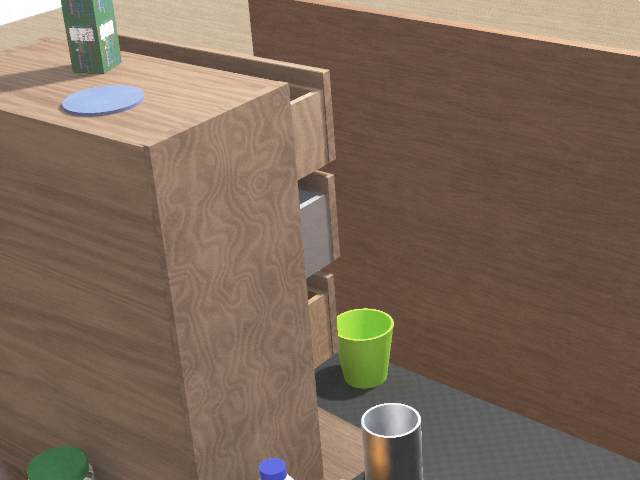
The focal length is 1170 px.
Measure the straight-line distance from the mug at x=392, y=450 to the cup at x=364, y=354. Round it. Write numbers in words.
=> Twenty-six centimetres.
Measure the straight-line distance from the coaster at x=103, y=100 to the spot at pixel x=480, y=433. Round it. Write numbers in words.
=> Sixty-seven centimetres.
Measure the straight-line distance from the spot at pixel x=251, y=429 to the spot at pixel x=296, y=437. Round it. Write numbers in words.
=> Nine centimetres.
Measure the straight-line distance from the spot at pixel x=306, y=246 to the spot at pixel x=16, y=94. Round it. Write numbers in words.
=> Thirty-seven centimetres.
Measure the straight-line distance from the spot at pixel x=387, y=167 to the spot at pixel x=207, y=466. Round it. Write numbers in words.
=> Seventy-two centimetres.
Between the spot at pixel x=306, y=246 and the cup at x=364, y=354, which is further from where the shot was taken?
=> The cup at x=364, y=354.
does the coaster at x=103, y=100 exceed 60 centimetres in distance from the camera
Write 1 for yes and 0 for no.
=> 1
